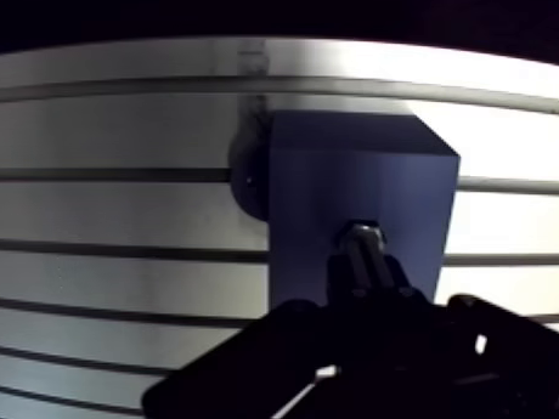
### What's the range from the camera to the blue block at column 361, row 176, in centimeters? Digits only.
17.4

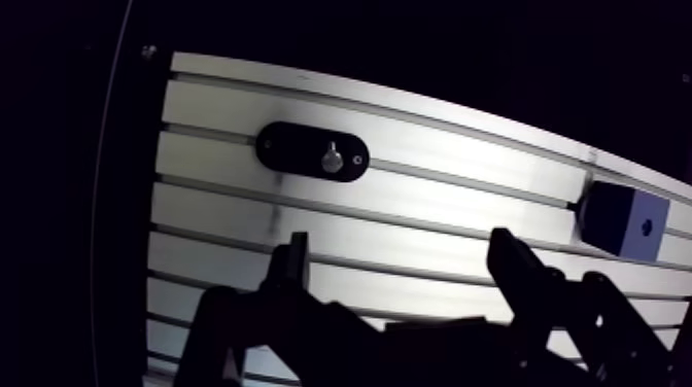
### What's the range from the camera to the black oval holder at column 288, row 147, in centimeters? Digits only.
35.4

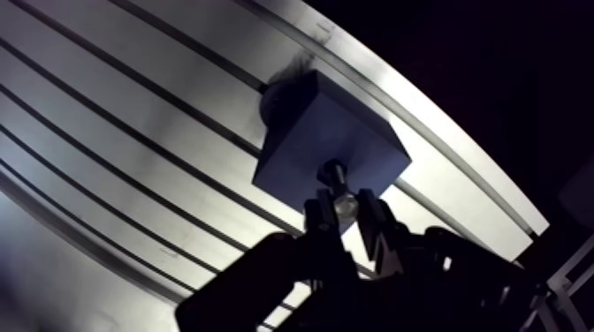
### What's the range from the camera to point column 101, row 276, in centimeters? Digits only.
36.7

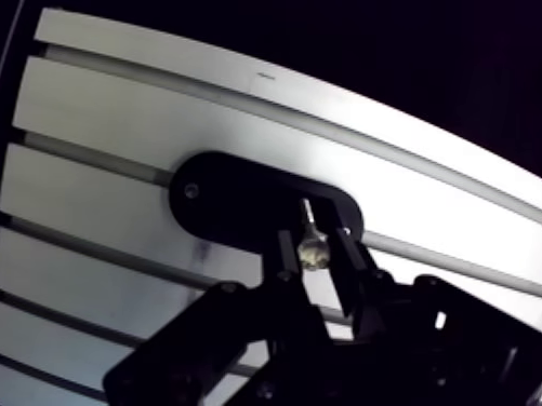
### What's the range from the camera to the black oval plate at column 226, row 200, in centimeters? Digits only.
20.7

